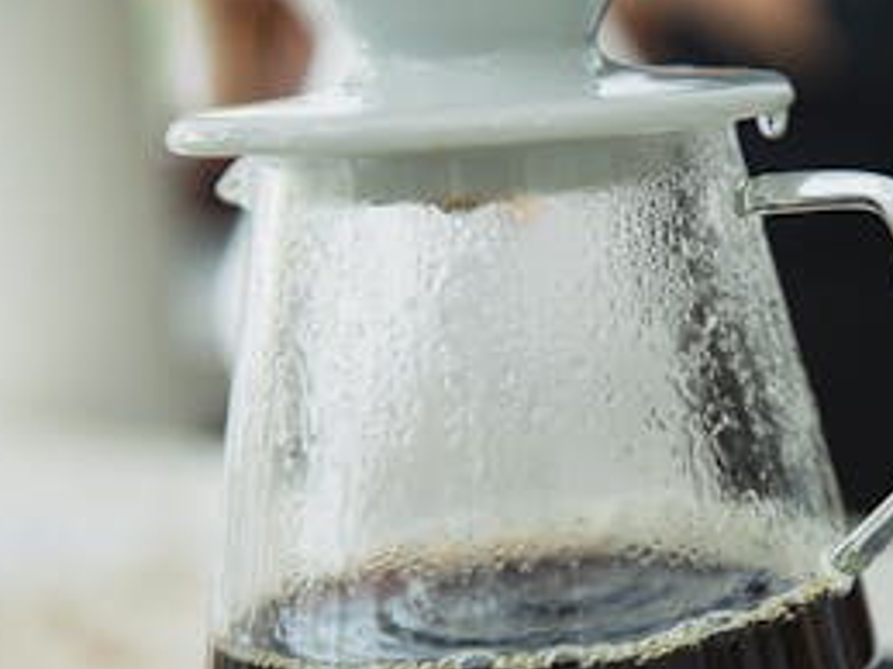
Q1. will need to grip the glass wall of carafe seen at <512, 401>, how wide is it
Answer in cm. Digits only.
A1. 9.5

